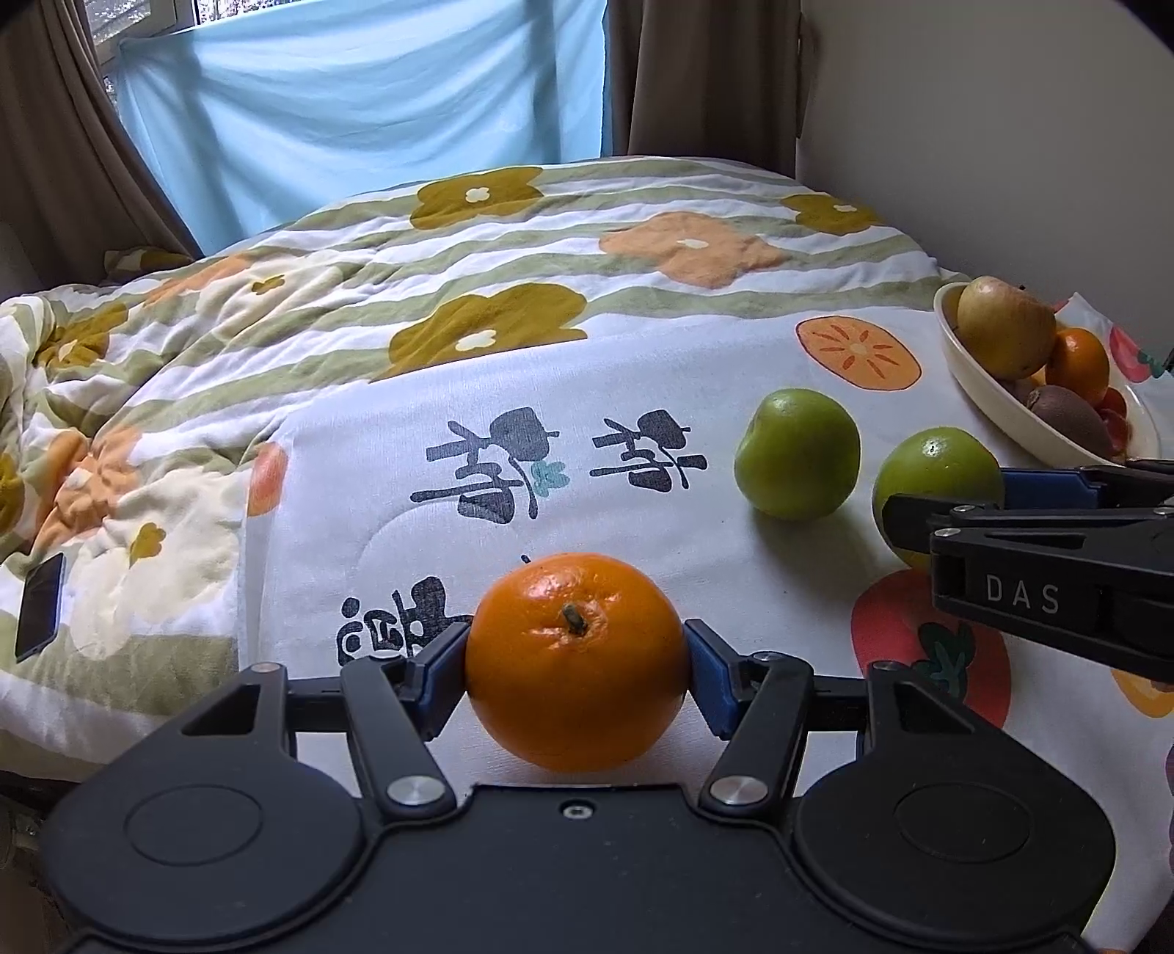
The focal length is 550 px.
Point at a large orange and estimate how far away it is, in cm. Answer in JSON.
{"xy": [577, 657], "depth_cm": 11.8}
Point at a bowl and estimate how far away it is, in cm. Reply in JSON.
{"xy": [1009, 415], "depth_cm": 22.9}
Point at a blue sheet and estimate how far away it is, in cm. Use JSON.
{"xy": [263, 117], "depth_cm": 95.1}
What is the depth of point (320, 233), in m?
0.899
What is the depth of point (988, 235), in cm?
75.7
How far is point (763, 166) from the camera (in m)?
1.264
